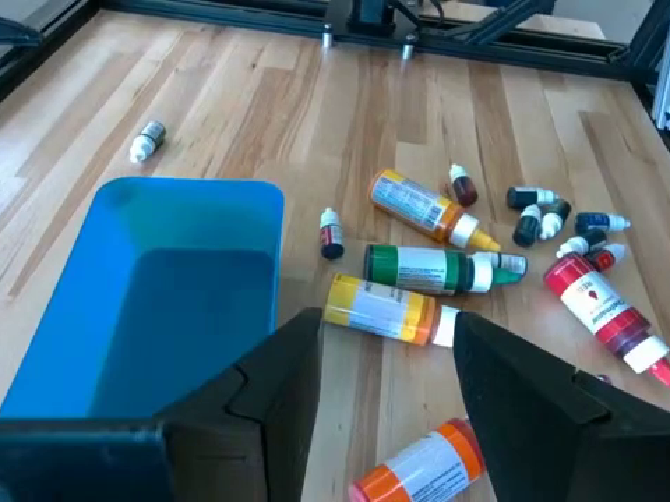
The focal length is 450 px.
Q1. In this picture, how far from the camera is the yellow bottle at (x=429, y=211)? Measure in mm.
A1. 382 millimetres from the camera.

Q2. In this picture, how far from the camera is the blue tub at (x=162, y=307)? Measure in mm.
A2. 325 millimetres from the camera.

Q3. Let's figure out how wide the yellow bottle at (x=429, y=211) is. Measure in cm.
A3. About 3.3 centimetres, judging by the image.

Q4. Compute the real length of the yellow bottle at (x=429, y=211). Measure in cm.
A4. It comes to about 12.2 centimetres.

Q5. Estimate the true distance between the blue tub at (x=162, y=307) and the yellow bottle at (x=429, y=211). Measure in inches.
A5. Somewhere around 8.7 inches.

